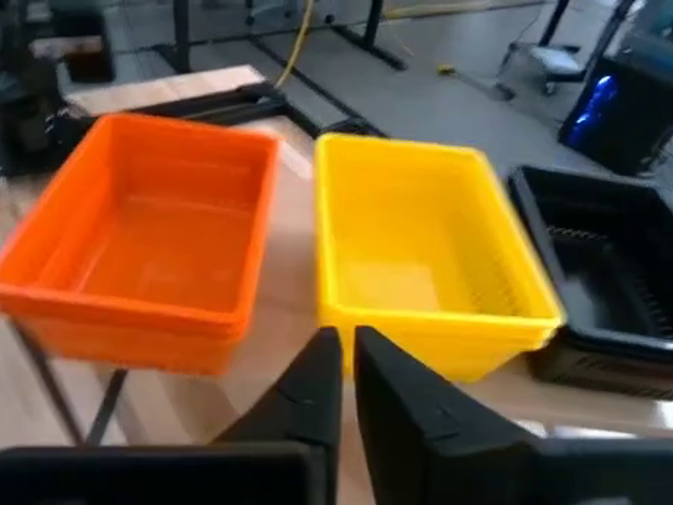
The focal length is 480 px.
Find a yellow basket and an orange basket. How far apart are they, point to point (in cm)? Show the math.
Yellow basket: pixel (432, 275), depth ≈ 33.7 cm
Orange basket: pixel (123, 272), depth ≈ 29.5 cm
Gap across the image ≈ 20.3 cm
Depth gap = 33.7 - 29.5 = 4.2 cm
Straight-line distance = sqrt(gap across the image^2 + depth gap^2) = sqrt(20.3^2 + 4.2^2) = 20.7 cm
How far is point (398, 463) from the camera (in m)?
0.07
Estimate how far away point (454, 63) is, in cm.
356.6
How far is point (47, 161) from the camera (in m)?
0.60
